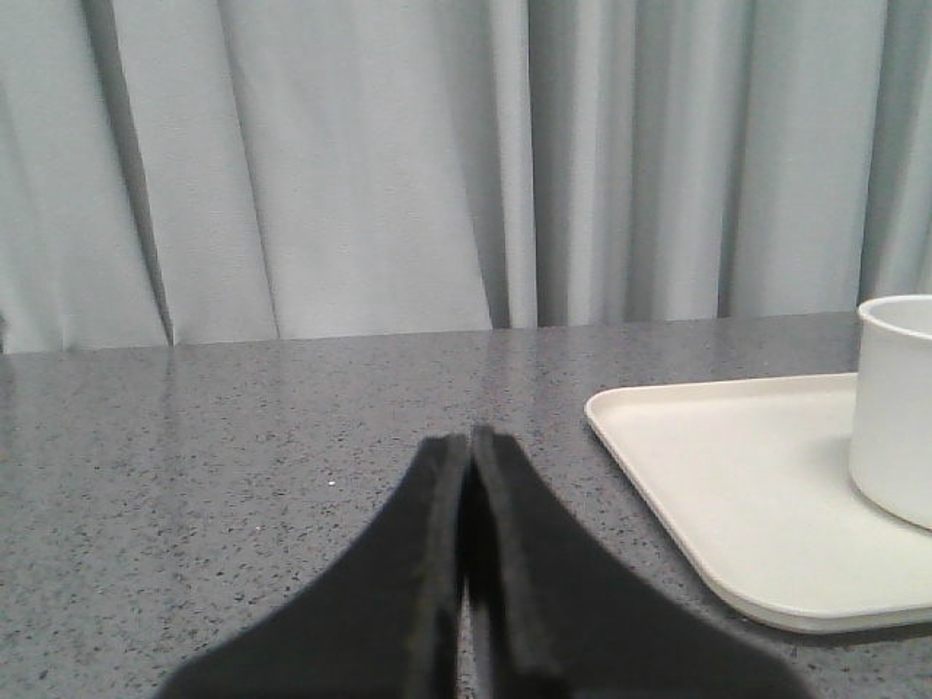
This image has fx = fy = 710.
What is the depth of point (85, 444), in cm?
42.8
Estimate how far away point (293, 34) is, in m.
0.58
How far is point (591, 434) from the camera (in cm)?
42.1
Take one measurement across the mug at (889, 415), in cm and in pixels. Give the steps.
Actual size ≈ 10.2 cm
Edge pixels: (889, 297), (889, 513)
Size in pixels = 513 - 297 = 216 px
